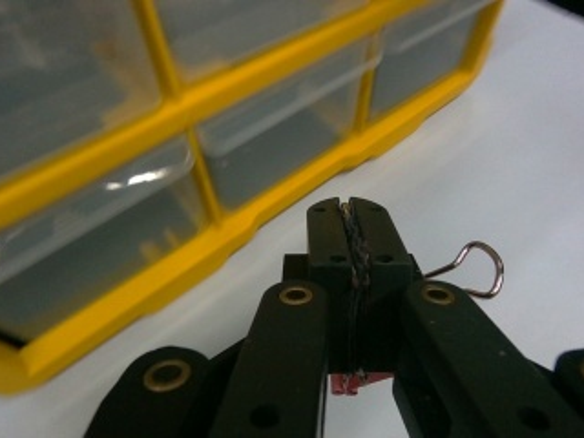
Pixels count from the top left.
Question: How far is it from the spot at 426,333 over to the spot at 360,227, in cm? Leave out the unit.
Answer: 4.0

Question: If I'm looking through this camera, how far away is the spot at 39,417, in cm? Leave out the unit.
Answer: 20.8

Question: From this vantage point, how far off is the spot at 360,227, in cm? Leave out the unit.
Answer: 10.1

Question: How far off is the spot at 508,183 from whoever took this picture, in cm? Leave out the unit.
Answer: 28.6

